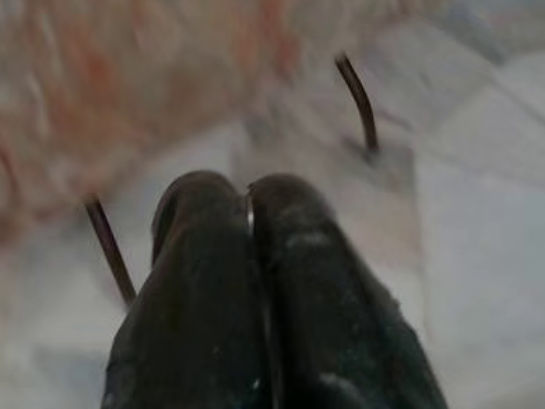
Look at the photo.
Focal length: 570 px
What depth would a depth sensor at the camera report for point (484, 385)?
78.1 centimetres
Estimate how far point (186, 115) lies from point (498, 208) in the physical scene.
51.9 centimetres
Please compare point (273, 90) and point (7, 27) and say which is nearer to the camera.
Point (7, 27)
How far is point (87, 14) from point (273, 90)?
28.9 centimetres
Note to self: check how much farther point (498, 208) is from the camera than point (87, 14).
41.2 centimetres
